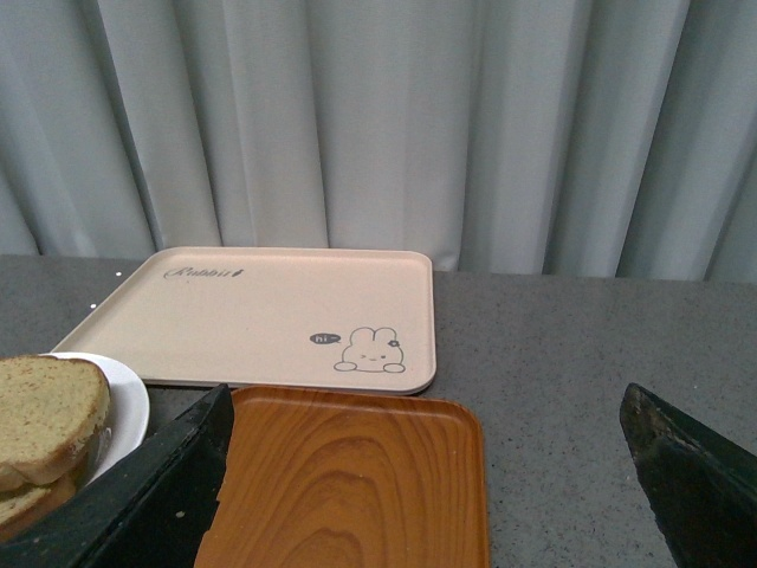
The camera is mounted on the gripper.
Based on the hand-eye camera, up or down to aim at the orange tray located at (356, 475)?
down

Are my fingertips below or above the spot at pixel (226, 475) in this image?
above

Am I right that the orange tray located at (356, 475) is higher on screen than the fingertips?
no

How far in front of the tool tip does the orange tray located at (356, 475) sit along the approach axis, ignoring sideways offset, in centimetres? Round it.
about 16 centimeters

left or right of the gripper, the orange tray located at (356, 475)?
left

